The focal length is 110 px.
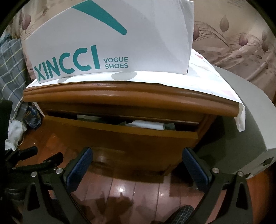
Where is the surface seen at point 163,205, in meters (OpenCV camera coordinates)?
(0.116, 0.409, 0.359)

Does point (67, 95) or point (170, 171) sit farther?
point (170, 171)

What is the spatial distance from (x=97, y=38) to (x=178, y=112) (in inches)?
6.40

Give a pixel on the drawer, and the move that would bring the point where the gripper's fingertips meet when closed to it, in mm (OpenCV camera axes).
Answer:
(120,138), offset (-36, 5, 79)

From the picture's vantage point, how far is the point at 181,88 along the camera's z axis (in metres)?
0.108

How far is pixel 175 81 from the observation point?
11.3 cm

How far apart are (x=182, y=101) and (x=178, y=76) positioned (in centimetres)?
3.7

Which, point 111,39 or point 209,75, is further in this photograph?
point 209,75

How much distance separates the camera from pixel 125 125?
0.203m

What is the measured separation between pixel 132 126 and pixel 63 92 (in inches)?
5.38

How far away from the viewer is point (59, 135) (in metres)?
0.266

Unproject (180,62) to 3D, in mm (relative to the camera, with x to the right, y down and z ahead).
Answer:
(57, -73, 120)

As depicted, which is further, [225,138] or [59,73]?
[225,138]

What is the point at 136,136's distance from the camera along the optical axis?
196mm

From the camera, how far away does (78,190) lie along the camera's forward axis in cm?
39.2

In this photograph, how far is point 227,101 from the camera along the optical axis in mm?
103

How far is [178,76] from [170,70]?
0.047 ft

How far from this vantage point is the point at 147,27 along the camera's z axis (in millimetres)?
89
